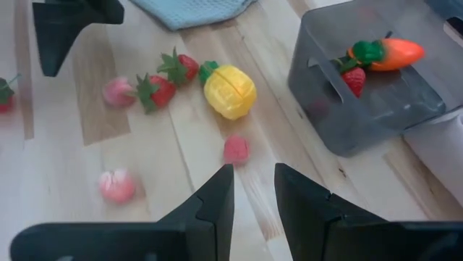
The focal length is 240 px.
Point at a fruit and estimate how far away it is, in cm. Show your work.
Position in the image: (230, 93)
Endpoints: (212, 106), (239, 69)
Size in the image = √((239 − 212)² + (106 − 69)²) = 46 px
Real size ≈ 4.6 cm
Depth = focal length × real size / size in the image = 240 × 4.6 / 46 = 24.0 cm
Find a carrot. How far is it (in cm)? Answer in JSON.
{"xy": [404, 51], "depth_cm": 28.0}
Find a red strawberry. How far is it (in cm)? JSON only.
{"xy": [354, 77], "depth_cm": 26.4}
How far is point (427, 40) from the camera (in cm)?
29.4
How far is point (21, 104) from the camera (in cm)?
24.9
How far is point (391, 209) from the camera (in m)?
0.229
